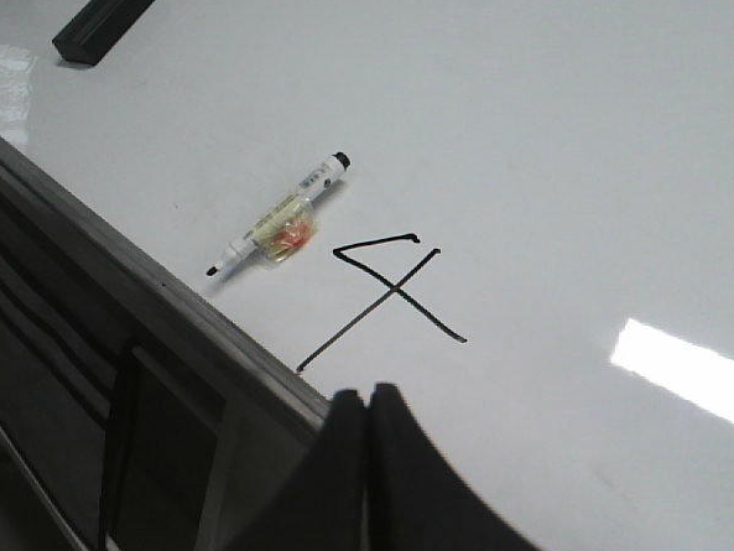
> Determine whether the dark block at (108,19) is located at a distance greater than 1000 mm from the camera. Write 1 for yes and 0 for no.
0
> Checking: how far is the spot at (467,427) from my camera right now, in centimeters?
34.0 cm
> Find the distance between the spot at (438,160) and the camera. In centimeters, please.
45.0 cm
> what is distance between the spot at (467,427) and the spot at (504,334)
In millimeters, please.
60 mm
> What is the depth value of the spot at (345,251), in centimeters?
43.0 cm
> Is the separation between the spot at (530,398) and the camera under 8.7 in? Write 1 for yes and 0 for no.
0
